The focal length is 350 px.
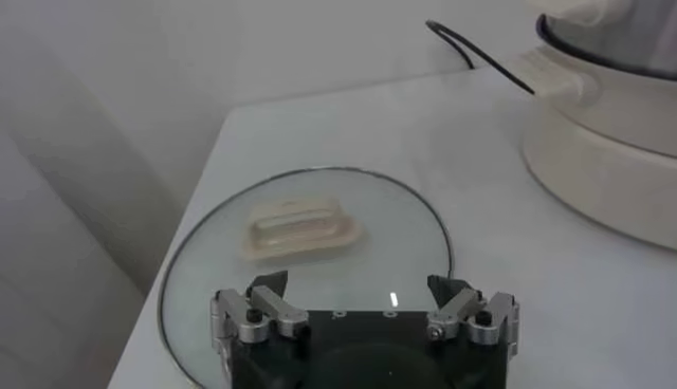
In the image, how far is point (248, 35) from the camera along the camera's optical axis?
54.9 cm

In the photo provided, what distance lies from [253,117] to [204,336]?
39.3 cm

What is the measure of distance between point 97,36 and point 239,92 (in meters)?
0.219

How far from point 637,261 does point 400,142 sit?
0.273m

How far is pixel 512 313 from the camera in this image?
0.160 m

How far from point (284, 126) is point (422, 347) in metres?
0.455

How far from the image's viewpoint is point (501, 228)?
325mm

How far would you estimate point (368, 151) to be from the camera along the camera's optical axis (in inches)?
17.97

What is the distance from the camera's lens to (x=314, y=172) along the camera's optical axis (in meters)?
0.425

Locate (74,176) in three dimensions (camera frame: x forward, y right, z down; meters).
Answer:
(0.665, -0.513, -0.039)

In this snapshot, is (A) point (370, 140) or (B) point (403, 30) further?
(B) point (403, 30)

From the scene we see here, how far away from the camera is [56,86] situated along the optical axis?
22.04 inches

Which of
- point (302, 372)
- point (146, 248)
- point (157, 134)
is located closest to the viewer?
point (302, 372)

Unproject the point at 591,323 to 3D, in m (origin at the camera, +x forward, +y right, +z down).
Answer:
(0.247, 0.180, 0.092)

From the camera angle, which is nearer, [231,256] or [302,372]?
[302,372]

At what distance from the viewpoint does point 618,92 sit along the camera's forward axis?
0.797 ft

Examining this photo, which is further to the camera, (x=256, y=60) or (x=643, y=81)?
(x=256, y=60)

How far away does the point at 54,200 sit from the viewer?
1.754 ft

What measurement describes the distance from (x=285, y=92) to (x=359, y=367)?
554mm

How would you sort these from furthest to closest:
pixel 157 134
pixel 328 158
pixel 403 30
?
pixel 157 134, pixel 403 30, pixel 328 158

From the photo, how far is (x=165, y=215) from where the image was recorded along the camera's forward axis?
743 millimetres

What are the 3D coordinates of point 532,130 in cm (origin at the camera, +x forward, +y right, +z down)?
(35.5, 19.8, -6.7)

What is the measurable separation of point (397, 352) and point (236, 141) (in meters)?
0.459
